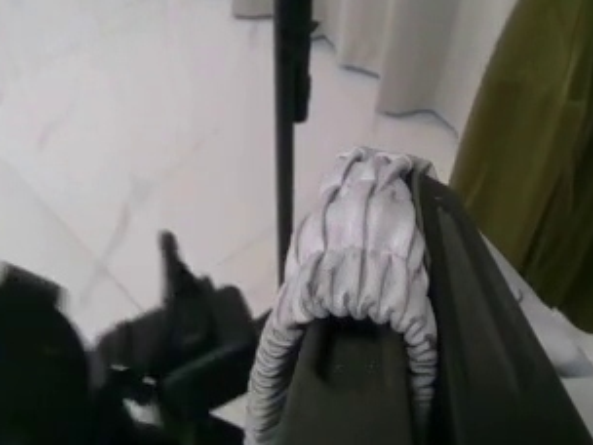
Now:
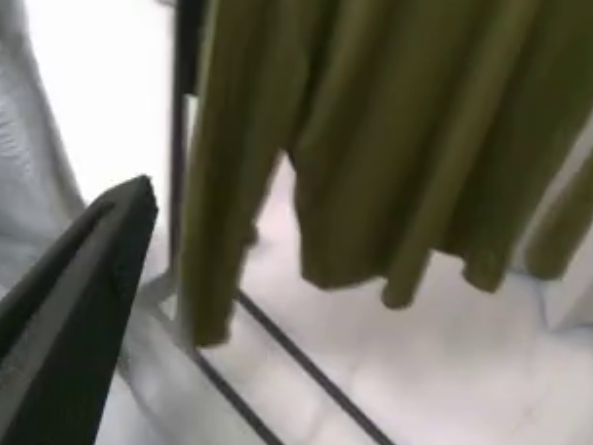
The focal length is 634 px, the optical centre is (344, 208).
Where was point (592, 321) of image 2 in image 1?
out of view
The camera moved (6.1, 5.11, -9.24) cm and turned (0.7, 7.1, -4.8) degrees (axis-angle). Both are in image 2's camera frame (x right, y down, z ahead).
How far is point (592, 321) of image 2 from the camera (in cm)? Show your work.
Same point in image 1: out of view, so can't triangulate
Depth ≈ 130.1 cm
